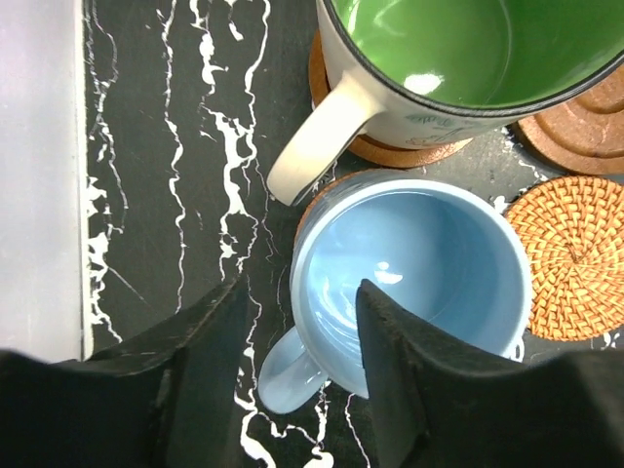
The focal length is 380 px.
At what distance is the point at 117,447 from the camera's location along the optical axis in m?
0.055

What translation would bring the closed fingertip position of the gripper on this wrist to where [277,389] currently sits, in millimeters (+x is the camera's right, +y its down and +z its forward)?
(-10, 48, 17)

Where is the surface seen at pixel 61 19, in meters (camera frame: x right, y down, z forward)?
(-0.150, -0.134, 0.234)

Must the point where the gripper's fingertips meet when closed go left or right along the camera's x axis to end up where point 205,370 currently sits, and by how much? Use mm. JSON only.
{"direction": "left", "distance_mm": 21}

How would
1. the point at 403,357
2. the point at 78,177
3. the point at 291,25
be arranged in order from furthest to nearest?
the point at 78,177 > the point at 291,25 > the point at 403,357

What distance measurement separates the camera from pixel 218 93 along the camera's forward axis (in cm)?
23.3

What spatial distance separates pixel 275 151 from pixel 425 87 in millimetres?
93

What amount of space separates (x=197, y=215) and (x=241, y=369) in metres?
0.105

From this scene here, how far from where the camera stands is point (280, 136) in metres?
0.233

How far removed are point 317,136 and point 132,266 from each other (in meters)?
0.180

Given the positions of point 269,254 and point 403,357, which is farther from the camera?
point 269,254

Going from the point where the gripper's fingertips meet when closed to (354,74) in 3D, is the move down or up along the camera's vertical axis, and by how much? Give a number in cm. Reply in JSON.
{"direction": "up", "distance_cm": 6.9}

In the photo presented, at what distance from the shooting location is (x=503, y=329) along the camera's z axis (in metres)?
0.150

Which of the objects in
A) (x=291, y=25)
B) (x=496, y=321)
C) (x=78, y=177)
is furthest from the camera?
(x=78, y=177)

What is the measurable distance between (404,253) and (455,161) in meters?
0.066

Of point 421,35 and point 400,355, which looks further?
point 421,35

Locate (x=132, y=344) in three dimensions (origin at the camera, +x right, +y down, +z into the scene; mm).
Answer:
(-37, 23, 81)

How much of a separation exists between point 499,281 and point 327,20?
0.389 ft

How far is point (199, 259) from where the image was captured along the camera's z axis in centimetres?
24.7

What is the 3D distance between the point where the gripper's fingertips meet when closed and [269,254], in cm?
9.6

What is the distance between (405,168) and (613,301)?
5.77 inches

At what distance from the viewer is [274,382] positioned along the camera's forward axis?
16.8 centimetres

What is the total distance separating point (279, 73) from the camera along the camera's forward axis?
229 mm

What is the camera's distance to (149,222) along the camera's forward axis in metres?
0.246

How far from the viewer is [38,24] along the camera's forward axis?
0.749ft

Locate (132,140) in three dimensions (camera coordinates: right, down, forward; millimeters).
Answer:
(-109, -61, 240)

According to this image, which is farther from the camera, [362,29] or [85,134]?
[85,134]
